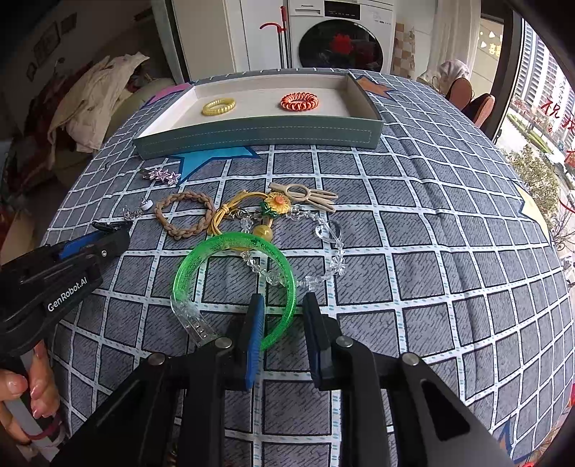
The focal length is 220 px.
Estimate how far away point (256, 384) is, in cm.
10.5
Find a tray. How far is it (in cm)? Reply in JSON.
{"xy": [346, 117], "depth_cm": 18.0}
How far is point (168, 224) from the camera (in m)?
0.164
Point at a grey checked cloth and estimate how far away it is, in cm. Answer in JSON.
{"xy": [452, 278], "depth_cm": 12.6}
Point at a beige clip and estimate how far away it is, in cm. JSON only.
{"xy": [320, 198], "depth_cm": 17.0}
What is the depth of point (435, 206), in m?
0.163
